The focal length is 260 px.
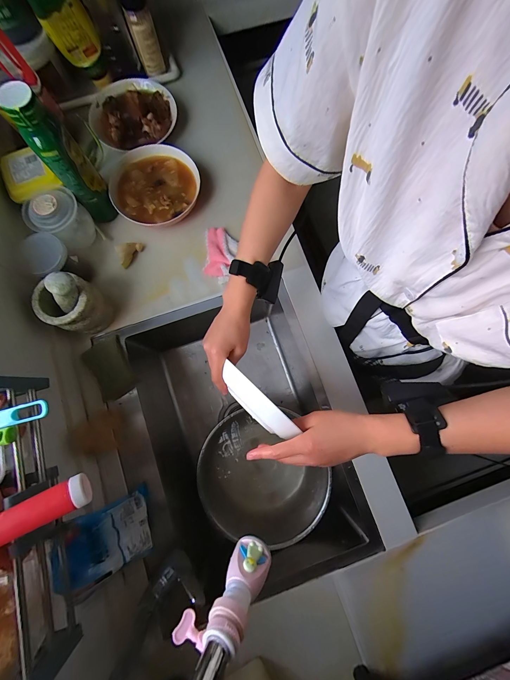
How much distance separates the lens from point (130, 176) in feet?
2.008

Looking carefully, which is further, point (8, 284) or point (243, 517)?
point (243, 517)

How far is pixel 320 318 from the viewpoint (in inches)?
22.66

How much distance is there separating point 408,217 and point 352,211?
2.57 inches

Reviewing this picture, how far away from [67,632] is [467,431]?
55.3 cm

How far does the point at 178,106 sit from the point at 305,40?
64.0 centimetres

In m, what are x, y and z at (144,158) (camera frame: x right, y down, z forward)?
(-0.267, -0.437, 0.626)

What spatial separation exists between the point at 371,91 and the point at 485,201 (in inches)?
4.57

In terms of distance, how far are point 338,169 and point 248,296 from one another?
0.197 meters

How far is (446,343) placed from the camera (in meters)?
0.285

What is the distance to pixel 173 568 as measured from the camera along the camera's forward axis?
437mm

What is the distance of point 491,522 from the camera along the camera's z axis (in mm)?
509

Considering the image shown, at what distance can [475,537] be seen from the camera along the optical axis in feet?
1.668

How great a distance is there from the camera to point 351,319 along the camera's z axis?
46.8 cm

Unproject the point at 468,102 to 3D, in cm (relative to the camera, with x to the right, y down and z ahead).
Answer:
(13.5, -15.0, 16.4)

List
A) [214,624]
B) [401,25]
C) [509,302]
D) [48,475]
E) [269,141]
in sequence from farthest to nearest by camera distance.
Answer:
1. [48,475]
2. [269,141]
3. [214,624]
4. [509,302]
5. [401,25]

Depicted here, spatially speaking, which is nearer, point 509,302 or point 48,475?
point 509,302

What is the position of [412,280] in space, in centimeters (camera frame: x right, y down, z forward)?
(16.0, -6.1, 26.3)

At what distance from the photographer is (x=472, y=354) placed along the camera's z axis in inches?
10.12

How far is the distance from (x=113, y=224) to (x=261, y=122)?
0.481 metres

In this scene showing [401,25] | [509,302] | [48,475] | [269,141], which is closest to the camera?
[401,25]

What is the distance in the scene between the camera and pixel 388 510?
56.1 centimetres

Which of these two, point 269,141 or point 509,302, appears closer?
point 509,302
